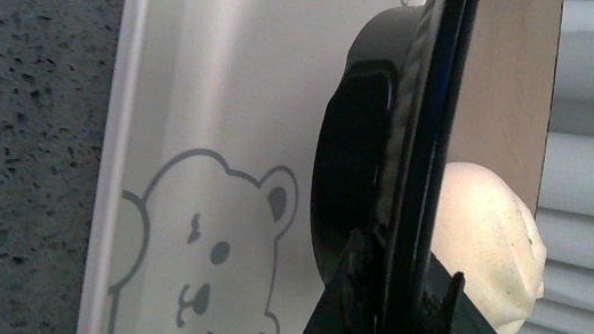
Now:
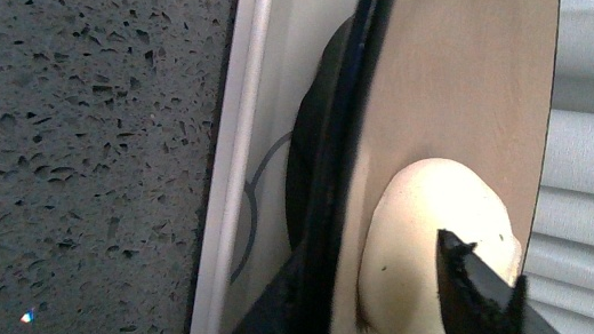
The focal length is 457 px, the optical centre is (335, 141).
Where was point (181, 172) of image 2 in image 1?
[70, 190]
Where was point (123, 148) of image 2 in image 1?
[12, 171]
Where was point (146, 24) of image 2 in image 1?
[33, 68]
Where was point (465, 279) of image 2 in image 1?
on the gripper
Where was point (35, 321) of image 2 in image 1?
out of view
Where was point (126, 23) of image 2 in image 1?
[12, 68]
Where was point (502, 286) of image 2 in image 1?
on the gripper
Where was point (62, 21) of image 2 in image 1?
out of view
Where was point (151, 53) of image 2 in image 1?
[38, 91]
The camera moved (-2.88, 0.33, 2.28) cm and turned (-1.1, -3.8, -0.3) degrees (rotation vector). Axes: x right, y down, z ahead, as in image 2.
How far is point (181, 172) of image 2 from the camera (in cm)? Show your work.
Same point in image 1: (70, 190)
Lens distortion: small
Without the rotation = (70, 190) rotated by (1.1, 3.8, 0.3) degrees = (109, 178)
Disparity in x = 109 - 181 = -72 px
Pixels from centre = 109 - 335 = -226 px
Depth = (focal length * move right - pixels from centre * move ahead) / disparity = (457 * (-2.88) - (-226) * 2.28) / (-72) = (-1316.16 - (-515.28)) / (-72) = -800.88 / (-72) = 11.1 cm
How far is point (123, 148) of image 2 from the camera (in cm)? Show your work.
Same point in image 1: (12, 171)
Lens distortion: small
Without the rotation = (12, 171) rotated by (1.1, 3.8, 0.3) degrees = (56, 160)
Disparity in x = 56 - 123 = -67 px
Pixels from centre = 56 - 335 = -279 px
Depth = (focal length * move right - pixels from centre * move ahead) / disparity = (457 * (-2.88) - (-279) * 2.28) / (-67) = (-1316.16 - (-636.12)) / (-67) = -680.04 / (-67) = 10.1 cm
